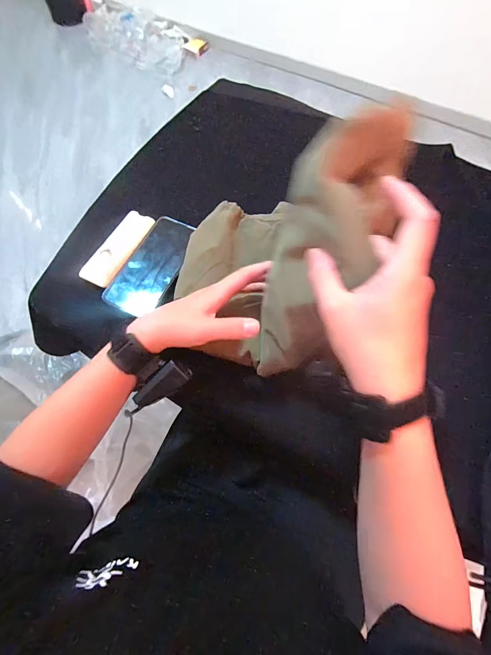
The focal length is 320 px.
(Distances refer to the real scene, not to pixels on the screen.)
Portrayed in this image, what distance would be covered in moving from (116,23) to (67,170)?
123.1 cm

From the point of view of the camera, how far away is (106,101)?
180.7 centimetres

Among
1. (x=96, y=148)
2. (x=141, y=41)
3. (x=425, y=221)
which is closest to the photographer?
(x=425, y=221)

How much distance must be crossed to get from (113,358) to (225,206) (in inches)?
10.84

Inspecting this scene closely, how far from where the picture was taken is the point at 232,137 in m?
0.620

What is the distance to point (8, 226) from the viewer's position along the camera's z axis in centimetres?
130.4

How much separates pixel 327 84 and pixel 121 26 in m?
1.315

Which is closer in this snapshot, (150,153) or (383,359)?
(383,359)

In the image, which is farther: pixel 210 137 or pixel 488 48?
pixel 488 48

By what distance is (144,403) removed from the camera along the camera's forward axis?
0.363 metres

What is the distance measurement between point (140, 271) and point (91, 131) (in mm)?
1668

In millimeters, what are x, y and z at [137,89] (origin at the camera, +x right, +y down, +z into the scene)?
(-617, -1358, 1805)

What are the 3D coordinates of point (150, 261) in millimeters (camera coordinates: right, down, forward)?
(-140, -97, 467)

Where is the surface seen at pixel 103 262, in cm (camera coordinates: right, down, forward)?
(-20.1, -9.1, 44.8)

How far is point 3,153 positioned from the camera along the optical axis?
59.78 inches

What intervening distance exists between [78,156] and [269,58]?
1464mm

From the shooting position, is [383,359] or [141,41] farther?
[141,41]

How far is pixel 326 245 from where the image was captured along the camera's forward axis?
0.258 metres

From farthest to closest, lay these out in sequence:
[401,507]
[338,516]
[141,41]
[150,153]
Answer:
[141,41], [150,153], [338,516], [401,507]

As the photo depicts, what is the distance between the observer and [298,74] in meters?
2.050

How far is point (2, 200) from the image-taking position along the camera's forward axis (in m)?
1.367

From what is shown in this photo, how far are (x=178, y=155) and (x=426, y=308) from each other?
0.539 meters

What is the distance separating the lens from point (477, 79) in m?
1.766
